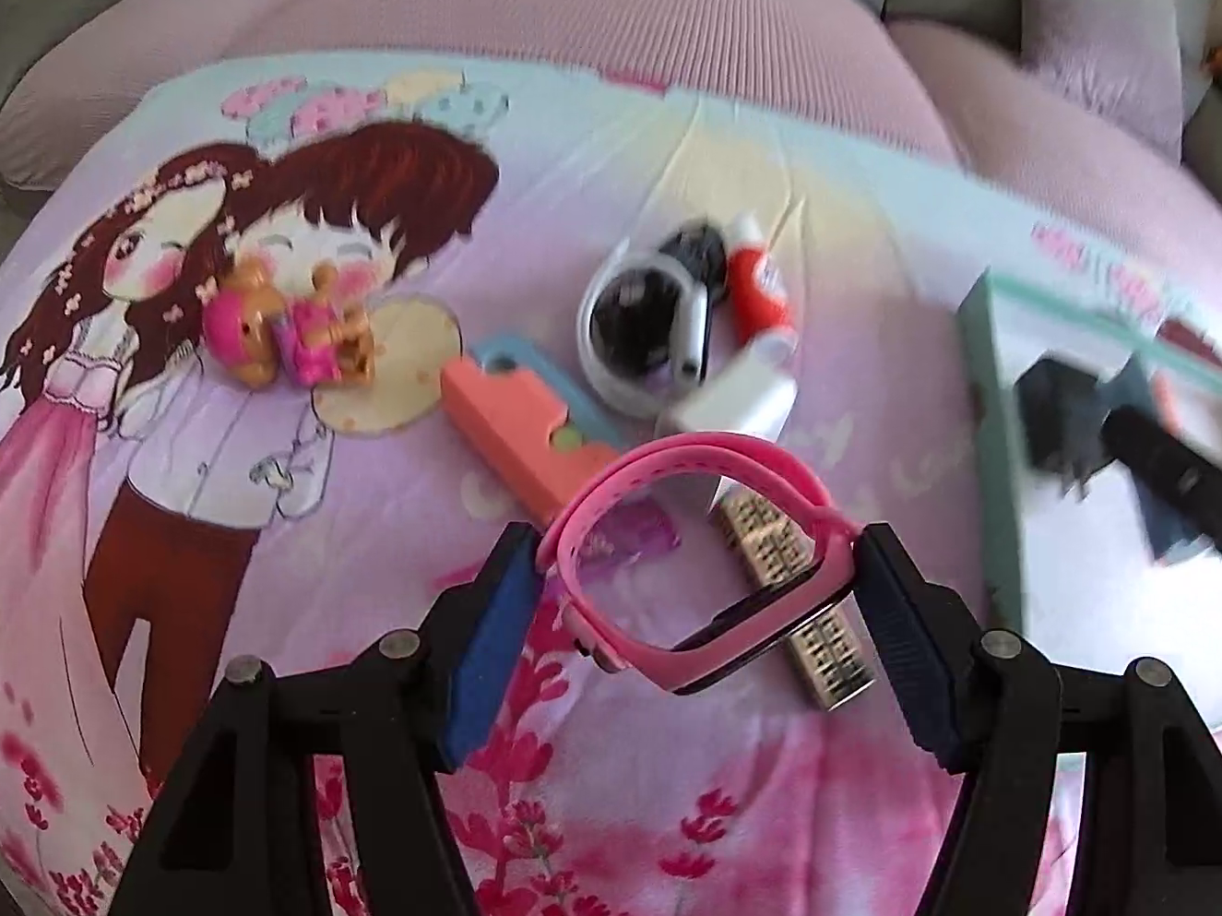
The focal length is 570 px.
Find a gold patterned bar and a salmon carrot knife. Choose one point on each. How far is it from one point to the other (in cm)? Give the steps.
Gold patterned bar: at (822, 653), depth ~ 16.4 cm
Salmon carrot knife: at (522, 427), depth ~ 17.9 cm
Difference in the image plane ~ 12.0 cm
Depth difference = 17.9 - 16.4 = 1.5 cm
Distance = sqrt(difference in the image plane**2 + depth difference**2) = sqrt(12.0**2 + 1.5**2) = 12.1 cm
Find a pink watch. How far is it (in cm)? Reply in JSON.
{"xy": [725, 457], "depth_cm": 11.8}
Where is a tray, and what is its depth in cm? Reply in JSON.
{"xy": [988, 418], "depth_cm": 22.5}
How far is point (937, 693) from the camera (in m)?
0.068
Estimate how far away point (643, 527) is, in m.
0.187
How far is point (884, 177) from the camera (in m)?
0.337
